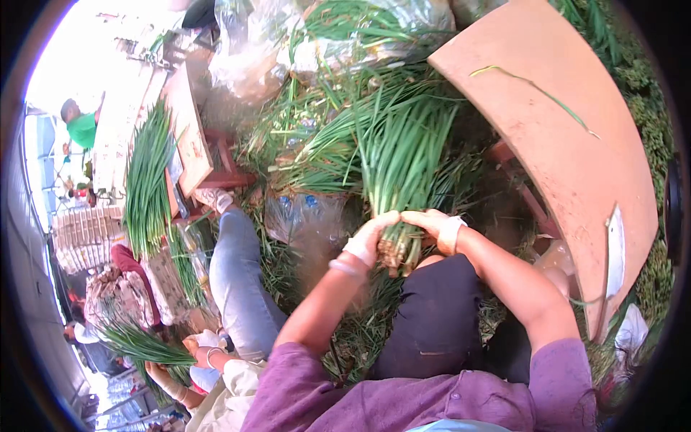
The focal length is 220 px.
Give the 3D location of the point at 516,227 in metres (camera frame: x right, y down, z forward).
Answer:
(0.524, 0.056, 0.529)

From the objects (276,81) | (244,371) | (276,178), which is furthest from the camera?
(276,81)

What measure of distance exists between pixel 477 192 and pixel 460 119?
228mm

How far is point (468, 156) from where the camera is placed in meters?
0.519

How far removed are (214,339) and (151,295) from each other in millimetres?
941

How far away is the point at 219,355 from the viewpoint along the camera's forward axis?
1.413 feet

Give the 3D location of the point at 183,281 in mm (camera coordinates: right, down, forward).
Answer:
(-833, 369, 865)

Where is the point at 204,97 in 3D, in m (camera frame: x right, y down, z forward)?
(-0.786, -0.626, 0.926)

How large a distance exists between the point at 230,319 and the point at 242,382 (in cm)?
14.3

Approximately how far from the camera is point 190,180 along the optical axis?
423 mm

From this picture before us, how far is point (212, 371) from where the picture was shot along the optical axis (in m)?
0.506

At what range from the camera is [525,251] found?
0.504 m

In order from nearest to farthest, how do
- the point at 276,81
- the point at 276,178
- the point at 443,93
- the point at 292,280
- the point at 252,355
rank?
the point at 252,355, the point at 443,93, the point at 276,178, the point at 276,81, the point at 292,280

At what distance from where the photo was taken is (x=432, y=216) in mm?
373

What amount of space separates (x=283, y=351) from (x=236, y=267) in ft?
0.696

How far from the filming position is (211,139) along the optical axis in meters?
0.740

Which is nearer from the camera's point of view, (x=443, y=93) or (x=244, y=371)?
(x=244, y=371)

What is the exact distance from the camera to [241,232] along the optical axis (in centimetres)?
53.8

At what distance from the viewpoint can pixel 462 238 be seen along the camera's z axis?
32.4cm

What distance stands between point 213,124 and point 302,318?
1046mm

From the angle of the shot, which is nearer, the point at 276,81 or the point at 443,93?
the point at 443,93

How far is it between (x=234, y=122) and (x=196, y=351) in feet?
2.871

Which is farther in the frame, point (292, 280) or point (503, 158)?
point (292, 280)
